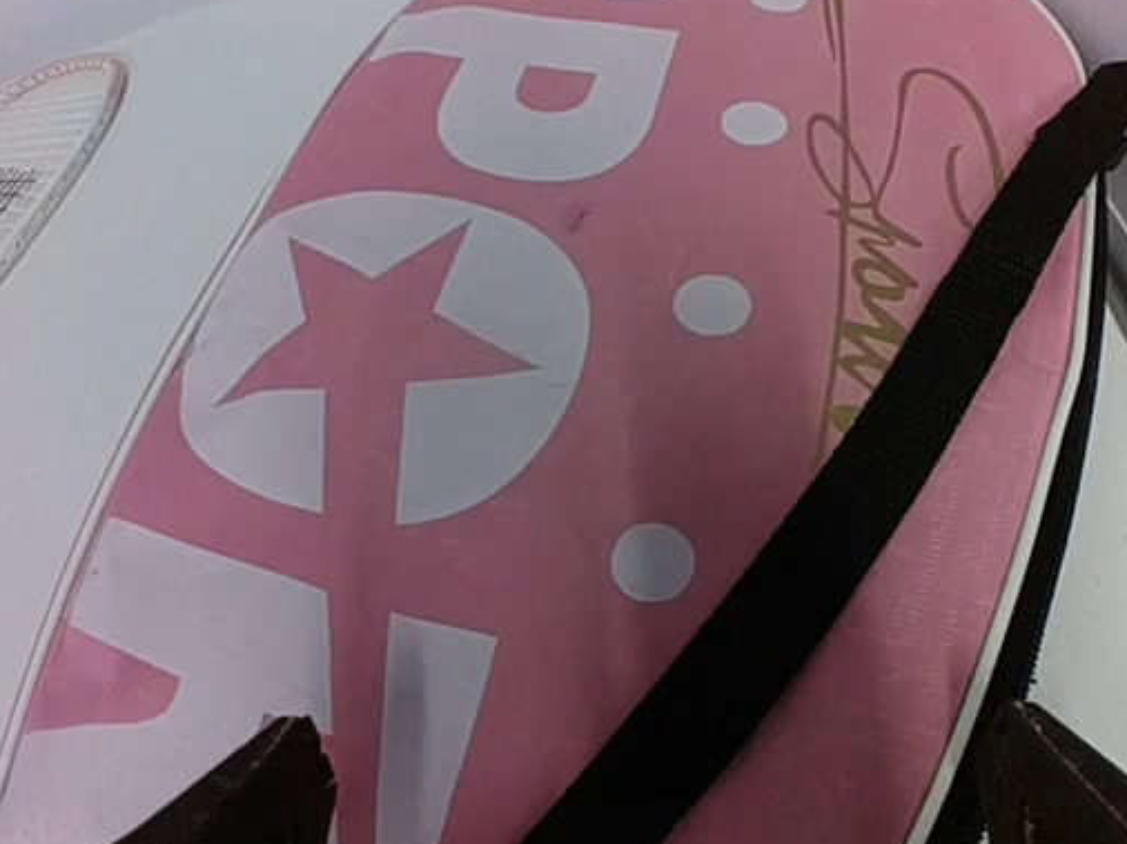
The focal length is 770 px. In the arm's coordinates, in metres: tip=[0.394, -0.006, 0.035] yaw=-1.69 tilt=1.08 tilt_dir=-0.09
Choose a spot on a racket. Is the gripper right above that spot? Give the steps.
Racket: pixel (32, 139)
Spot straight below the gripper: (661, 786)
Error right in the picture ≈ -0.299 m
Error up in the picture ≈ 0.244 m
Picture right, in the arm's axes = (cos(yaw), sin(yaw)) = (cos(-1.69), sin(-1.69)) = (-0.119, -0.993)
Picture up, in the arm's axes = (-sin(yaw), cos(yaw)) = (0.993, -0.119)
Move = error right × picture right + error up × picture up = -0.299 × (-0.119, -0.993) + 0.244 × (0.993, -0.119) = (0.278, 0.268) m
New position = tip + move = (0.394, -0.006) + (0.278, 0.268) = (0.672, 0.262) m
Length of the move = √(0.278² + 0.268²) = 0.386 m
Lined up (within 0.02 m)? 0.386 ≥ 0.02, so no
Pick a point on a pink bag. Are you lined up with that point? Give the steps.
Pink bag: pixel (606, 243)
Spot straight below the gripper: (661, 786)
Error right in the picture ≈ -0.012 m
Error up in the picture ≈ 0.122 m
Picture right, in the arm's axes = (cos(yaw), sin(yaw)) = (cos(-1.69), sin(-1.69)) = (-0.119, -0.993)
Picture up, in the arm's axes = (-sin(yaw), cos(yaw)) = (0.993, -0.119)
Move = error right × picture right + error up × picture up = -0.012 × (-0.119, -0.993) + 0.122 × (0.993, -0.119) = (0.123, -0.003) m
New position = tip + move = (0.394, -0.006) + (0.123, -0.003) = (0.517, -0.009) m
Length of the move = √(0.123² + (-0.003)²) = 0.123 m
Lined up (within 0.02 m)? 0.123 ≥ 0.02, so no
